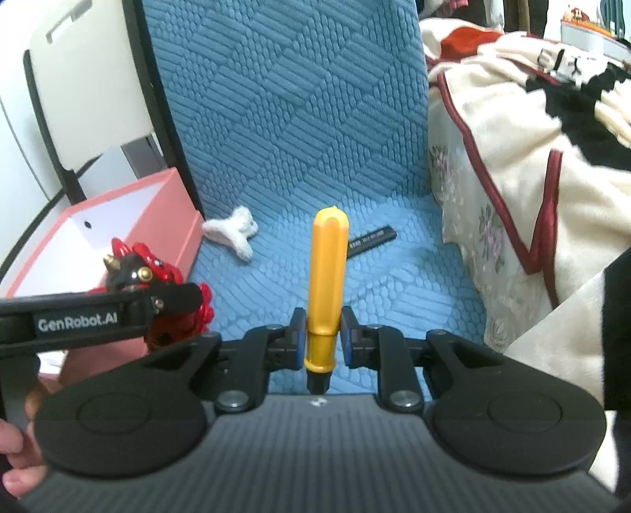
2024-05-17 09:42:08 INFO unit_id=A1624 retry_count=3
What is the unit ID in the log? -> It is A1624
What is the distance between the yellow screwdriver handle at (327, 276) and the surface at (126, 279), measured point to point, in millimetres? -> 122
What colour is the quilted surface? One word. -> Blue
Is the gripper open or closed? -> The gripper is closed around a yellow object.
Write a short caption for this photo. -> A robot gripper holds a yellow-handled object above a quilted blue cover, near a pink box and a patterned blanket.
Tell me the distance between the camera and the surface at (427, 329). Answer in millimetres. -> 271
